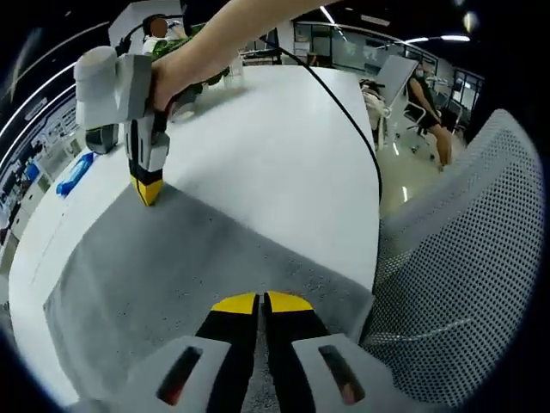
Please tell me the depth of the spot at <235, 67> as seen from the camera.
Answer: ~50.1 cm
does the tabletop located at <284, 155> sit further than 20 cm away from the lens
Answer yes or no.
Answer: yes
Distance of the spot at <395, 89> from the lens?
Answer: ~61.8 cm
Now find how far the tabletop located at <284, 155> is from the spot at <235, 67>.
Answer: ~51.4 cm
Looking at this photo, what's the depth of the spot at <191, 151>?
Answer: ~29.0 cm
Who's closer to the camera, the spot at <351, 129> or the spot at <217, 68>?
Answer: the spot at <217, 68>
